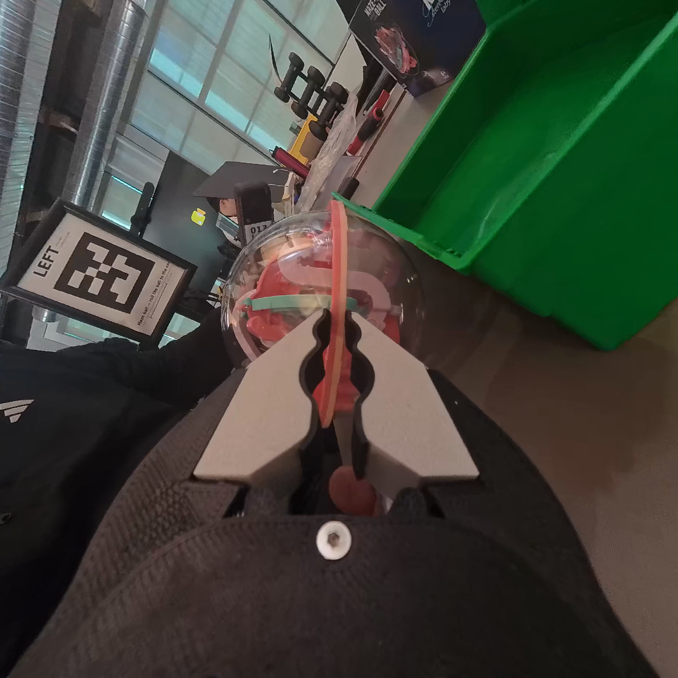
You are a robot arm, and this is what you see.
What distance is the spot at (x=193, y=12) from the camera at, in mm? Roughly 3738 millimetres.
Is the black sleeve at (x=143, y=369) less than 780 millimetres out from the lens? yes
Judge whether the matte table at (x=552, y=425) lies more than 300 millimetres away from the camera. no
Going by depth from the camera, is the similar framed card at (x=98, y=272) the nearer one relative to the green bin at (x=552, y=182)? no
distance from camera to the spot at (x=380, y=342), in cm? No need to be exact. About 11 centimetres.
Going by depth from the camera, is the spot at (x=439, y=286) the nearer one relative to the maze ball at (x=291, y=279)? no
